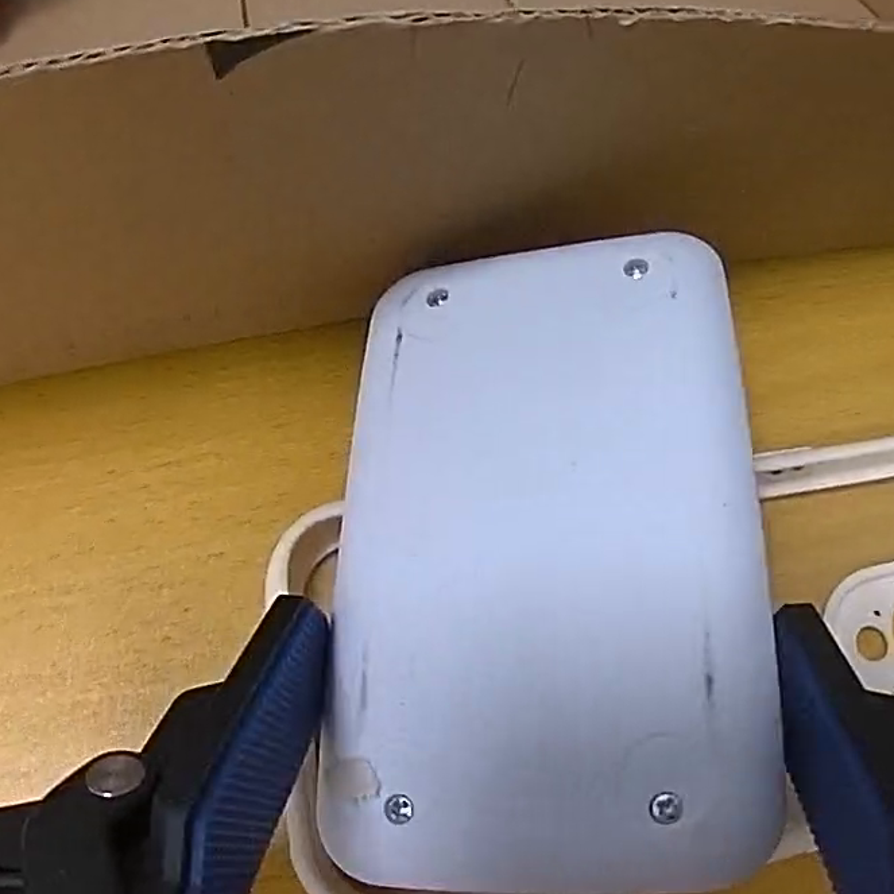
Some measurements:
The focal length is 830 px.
(1) What does the white power bank measure across (mm)? No need to be exact.
Solution: 60
(2) Could you estimate how far the white power bank is from the camera (mm)? No need to be exact.
Solution: 105
